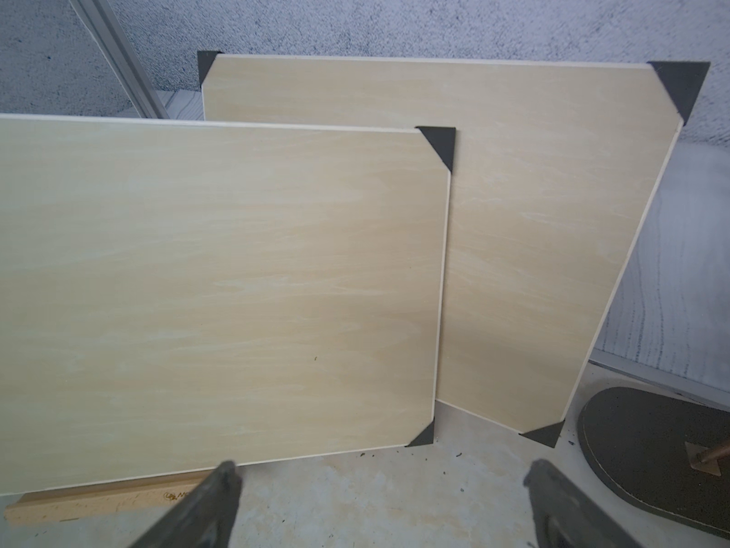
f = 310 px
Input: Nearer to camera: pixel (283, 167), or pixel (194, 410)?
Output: pixel (283, 167)
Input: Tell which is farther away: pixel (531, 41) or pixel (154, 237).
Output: pixel (531, 41)
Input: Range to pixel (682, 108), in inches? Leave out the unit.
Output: 7.1
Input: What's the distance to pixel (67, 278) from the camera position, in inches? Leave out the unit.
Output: 8.5
